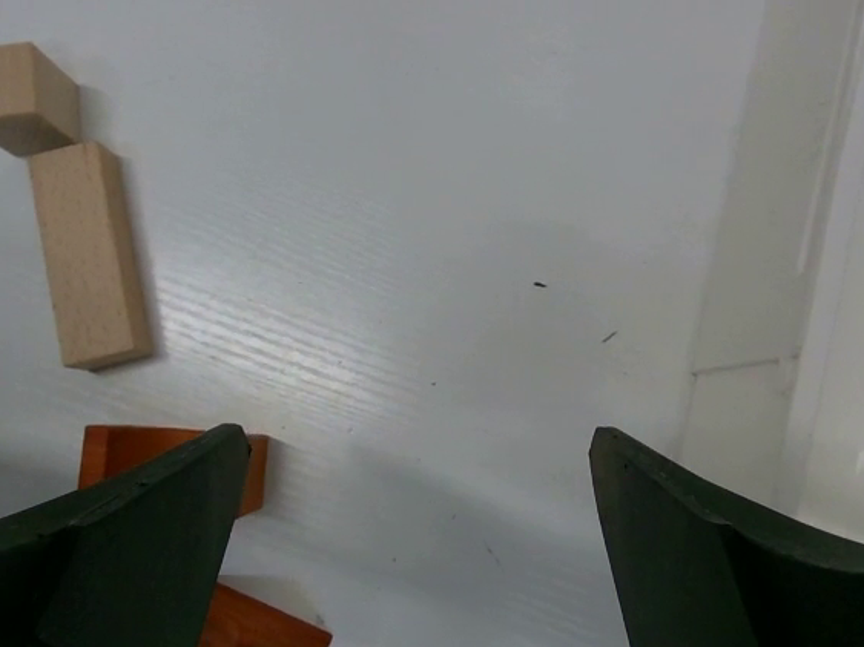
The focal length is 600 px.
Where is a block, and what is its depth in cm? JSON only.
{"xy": [19, 101], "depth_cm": 22.8}
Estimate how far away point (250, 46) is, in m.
0.259
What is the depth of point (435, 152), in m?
0.252
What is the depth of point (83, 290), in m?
0.235
